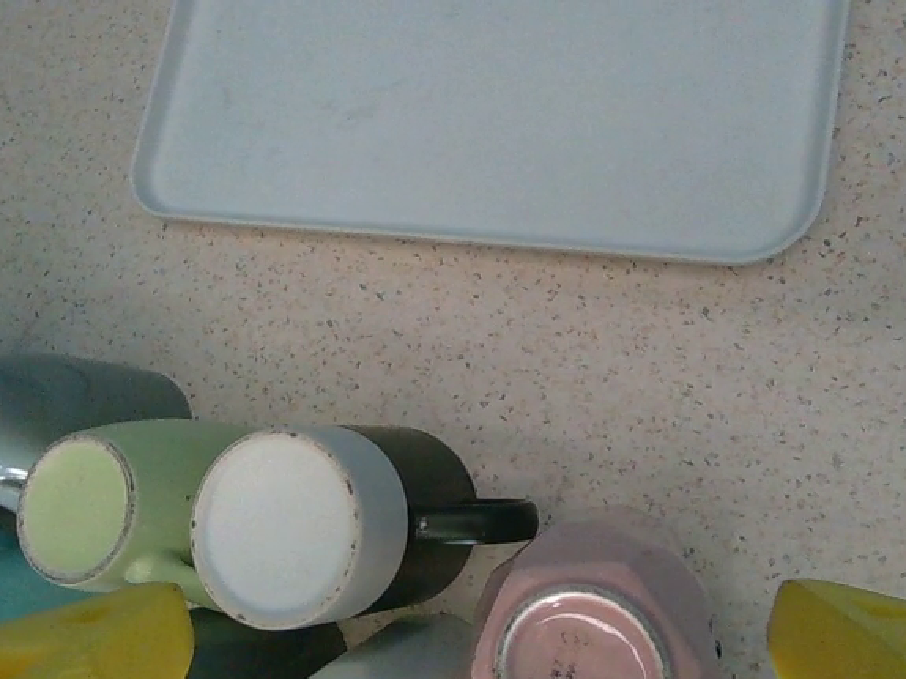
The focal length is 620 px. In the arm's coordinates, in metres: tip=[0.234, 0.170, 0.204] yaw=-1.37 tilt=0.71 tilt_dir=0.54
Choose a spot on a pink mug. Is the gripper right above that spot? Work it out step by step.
Pink mug: at (582, 670)
Going straight down, the gripper lands at: (560, 566)
Error right in the picture ≈ 0.005 m
Error up in the picture ≈ -0.027 m
Picture right, in the arm's axes = (cos(yaw), sin(yaw)) = (cos(-1.37), sin(-1.37)) = (0.199, -0.980)
Picture up, in the arm's axes = (-sin(yaw), cos(yaw)) = (0.980, 0.199)
Move = error right × picture right + error up × picture up = 0.005 × (0.199, -0.980) + (-0.027) × (0.980, 0.199) = (-0.025, -0.010) m
Target = tip + move = (0.234, 0.170) + (-0.025, -0.010) = (0.209, 0.160) m
Length of the move = √((-0.025)² + (-0.010)²) = 0.027 m
Lined up (within 0.02 m)? 0.027 ≥ 0.02, so no
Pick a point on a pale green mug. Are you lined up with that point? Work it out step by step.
Pale green mug: at (79, 508)
Going straight down, the gripper lands at: (560, 566)
Error right in the picture ≈ -0.183 m
Error up in the picture ≈ 0.017 m
Picture right, in the arm's axes = (cos(yaw), sin(yaw)) = (cos(-1.37), sin(-1.37)) = (0.199, -0.980)
Picture up, in the arm's axes = (-sin(yaw), cos(yaw)) = (0.980, 0.199)
Move = error right × picture right + error up × picture up = -0.183 × (0.199, -0.980) + 0.017 × (0.980, 0.199) = (-0.020, 0.183) m
Target = tip + move = (0.234, 0.170) + (-0.020, 0.183) = (0.214, 0.353) m
Length of the move = √((-0.020)² + 0.183²) = 0.184 m
Lined up (within 0.02 m)? 0.184 ≥ 0.02, so no
